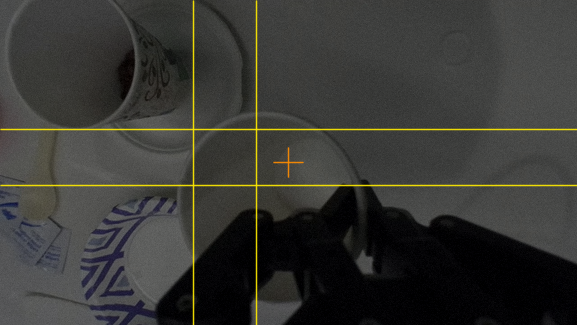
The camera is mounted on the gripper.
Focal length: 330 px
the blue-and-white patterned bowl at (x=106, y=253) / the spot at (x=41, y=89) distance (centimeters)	17.0
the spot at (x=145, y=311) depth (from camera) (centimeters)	34.7
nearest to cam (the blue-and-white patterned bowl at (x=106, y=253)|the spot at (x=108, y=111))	spot at (x=108, y=111)
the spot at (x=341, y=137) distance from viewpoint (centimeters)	30.7
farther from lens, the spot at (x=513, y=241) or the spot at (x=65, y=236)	spot at (x=65, y=236)
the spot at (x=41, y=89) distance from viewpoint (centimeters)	22.5
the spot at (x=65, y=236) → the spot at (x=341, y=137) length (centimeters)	30.6
